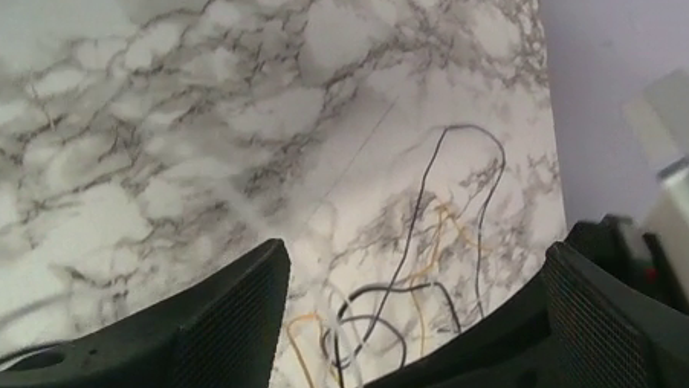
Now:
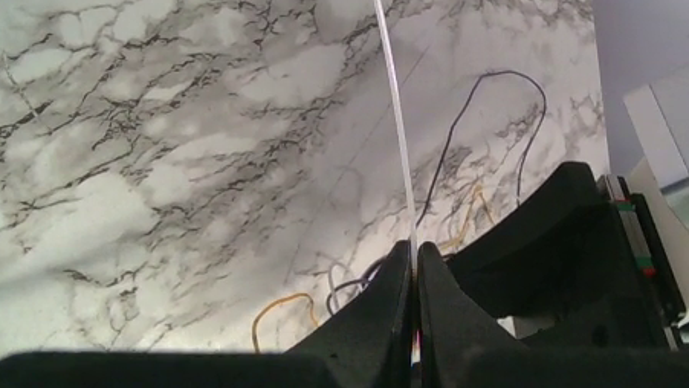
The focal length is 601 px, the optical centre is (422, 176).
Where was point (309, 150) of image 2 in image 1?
[289, 180]
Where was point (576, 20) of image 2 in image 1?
[533, 86]
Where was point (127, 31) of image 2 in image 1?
[136, 60]
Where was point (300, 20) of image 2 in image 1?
[285, 64]
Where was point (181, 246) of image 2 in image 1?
[169, 257]
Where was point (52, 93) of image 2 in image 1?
[68, 108]
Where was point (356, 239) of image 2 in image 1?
[328, 267]
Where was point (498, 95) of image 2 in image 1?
[461, 147]
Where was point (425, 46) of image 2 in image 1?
[395, 97]
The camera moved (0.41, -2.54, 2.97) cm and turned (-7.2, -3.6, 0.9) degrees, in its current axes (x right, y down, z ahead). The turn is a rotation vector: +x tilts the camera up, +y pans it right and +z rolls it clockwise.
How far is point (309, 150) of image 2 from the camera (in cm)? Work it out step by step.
Same point in image 1: (289, 180)
Lens distortion: small
Without the rotation = (289, 180) rotated by (7.2, 3.6, -0.9) degrees = (327, 106)
Parallax in y = 106 - 150 = -44 px
Pixels from centre = 106 - 176 = -70 px
Depth = (focal length * move down - pixels from centre * move ahead) / parallax = (601 * (-2.54) - (-70) * 2.97) / (-44) = (-1526.54 - (-207.9)) / (-44) = -1318.64 / (-44) = 30.0 cm
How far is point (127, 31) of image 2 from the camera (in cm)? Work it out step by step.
Same point in image 1: (136, 60)
Lens distortion: small
Without the rotation = (136, 60) rotated by (7.2, 3.6, -0.9) degrees = (170, -12)
Parallax in x = 170 - 127 = 43 px
Pixels from centre = 170 - 422 = -252 px
Depth = (focal length * move right - pixels from centre * move ahead) / parallax = (601 * 0.41 - (-252) * 2.97) / 43 = (246.41 - (-748.44)) / 43 = 994.85 / 43 = 23.1 cm
